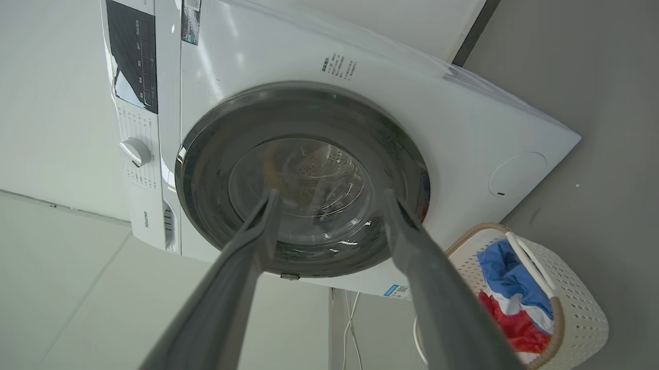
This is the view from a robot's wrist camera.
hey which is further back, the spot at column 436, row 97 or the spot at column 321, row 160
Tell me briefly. The spot at column 321, row 160 is more distant.
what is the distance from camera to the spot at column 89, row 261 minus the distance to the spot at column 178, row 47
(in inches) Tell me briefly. The gap is 35.3 inches.
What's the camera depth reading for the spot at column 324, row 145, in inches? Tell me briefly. 19.6 inches, roughly.
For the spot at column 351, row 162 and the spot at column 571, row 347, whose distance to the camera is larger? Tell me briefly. The spot at column 351, row 162 is further.
